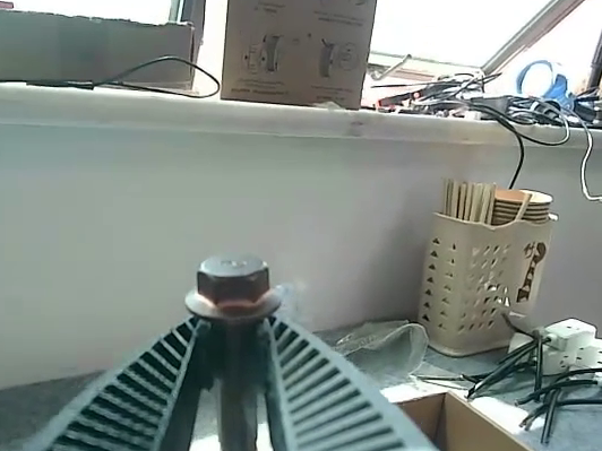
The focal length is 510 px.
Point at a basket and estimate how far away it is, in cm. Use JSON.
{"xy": [483, 266], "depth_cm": 57.8}
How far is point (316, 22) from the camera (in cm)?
54.2
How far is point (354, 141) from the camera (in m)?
0.571
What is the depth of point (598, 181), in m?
0.800
